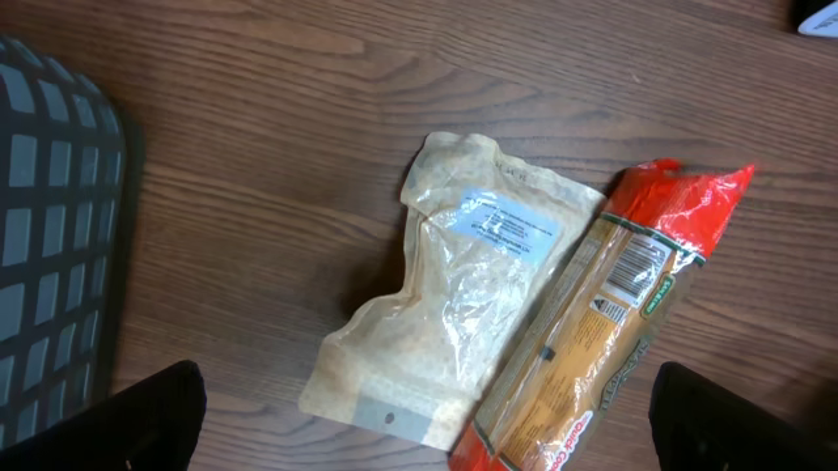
How far sideways must you move the gripper to be aligned with the package near <652, 236>? Roughly is fine. Spell it out. Right: fifteen centimetres.
Tell me the along-axis distance from the gripper's tips to the package near <652, 236>. Roughly is fine. Spell it out. Eighteen centimetres.
